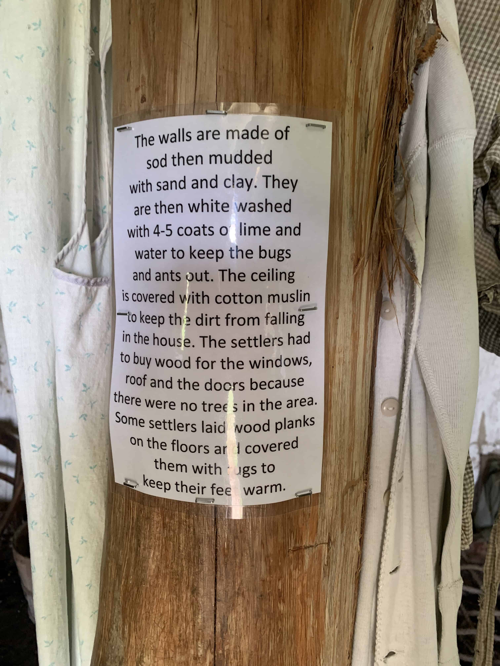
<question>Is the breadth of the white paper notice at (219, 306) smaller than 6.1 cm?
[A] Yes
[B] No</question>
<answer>[B]</answer>
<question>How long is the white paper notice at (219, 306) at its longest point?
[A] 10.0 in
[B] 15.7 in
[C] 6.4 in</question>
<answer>[A]</answer>
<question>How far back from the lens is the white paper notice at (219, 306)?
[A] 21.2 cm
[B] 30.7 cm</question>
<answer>[B]</answer>
